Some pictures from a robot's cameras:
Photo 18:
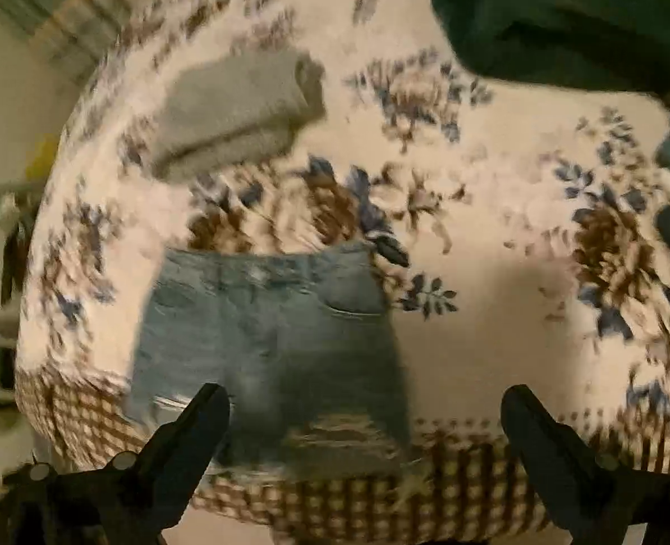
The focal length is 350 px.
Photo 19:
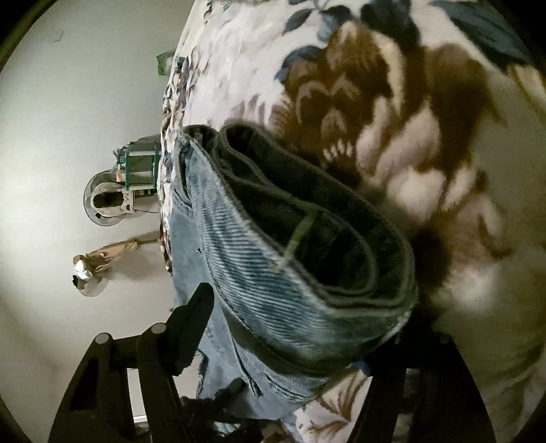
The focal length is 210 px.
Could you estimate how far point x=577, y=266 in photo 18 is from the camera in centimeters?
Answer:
37.4 cm
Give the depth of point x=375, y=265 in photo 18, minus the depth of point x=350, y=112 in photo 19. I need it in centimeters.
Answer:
38.0 cm
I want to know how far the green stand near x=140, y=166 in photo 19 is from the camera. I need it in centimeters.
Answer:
118.6 cm
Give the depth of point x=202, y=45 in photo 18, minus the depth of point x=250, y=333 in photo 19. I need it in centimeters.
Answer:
67.9 cm
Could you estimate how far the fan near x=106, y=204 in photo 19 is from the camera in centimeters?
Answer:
128.1 cm
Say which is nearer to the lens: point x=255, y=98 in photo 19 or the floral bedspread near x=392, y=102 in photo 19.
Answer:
The floral bedspread near x=392, y=102 in photo 19
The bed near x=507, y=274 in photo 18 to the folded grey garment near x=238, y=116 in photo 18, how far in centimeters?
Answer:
46.5 cm
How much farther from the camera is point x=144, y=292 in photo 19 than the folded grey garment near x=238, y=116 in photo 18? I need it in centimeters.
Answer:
138.7 cm
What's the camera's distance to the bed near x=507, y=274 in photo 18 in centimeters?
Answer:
40.2 cm
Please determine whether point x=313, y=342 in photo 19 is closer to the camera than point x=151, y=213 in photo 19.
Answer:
Yes
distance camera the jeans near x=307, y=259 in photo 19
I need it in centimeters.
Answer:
7.1 cm
